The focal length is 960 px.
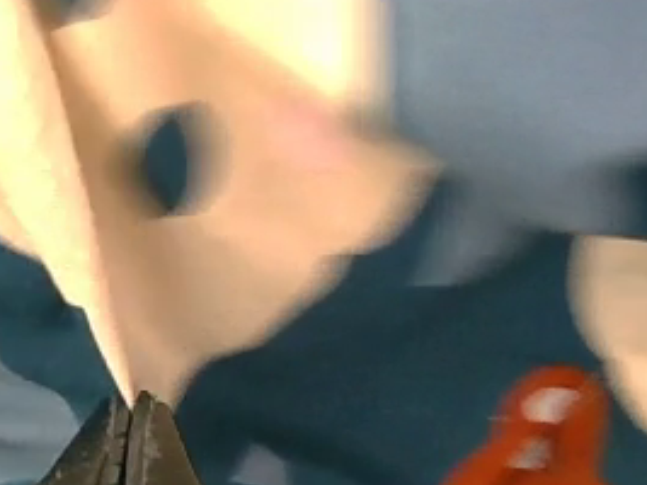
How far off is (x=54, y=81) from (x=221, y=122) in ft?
0.083

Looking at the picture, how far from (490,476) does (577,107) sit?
0.315ft

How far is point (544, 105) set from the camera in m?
0.131

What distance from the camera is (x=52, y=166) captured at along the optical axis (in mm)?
136

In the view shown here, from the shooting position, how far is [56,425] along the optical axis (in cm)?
16.3

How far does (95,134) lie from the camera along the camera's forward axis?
142mm

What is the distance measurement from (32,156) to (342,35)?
0.047m

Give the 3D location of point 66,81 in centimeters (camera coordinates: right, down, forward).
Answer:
(-3.8, -2.4, 13.9)

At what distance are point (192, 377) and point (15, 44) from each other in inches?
2.53

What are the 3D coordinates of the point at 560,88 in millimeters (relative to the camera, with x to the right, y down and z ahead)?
(30, -20, 130)

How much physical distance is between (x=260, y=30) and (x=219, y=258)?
3.8 centimetres

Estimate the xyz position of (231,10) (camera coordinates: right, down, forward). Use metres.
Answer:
(-0.013, -0.032, 0.133)

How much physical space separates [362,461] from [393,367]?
26 millimetres

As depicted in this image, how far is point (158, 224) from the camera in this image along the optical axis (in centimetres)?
14.9

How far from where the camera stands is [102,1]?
13.6 centimetres

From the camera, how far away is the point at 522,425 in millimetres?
197

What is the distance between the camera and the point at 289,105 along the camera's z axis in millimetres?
139

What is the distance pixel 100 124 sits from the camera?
142 mm
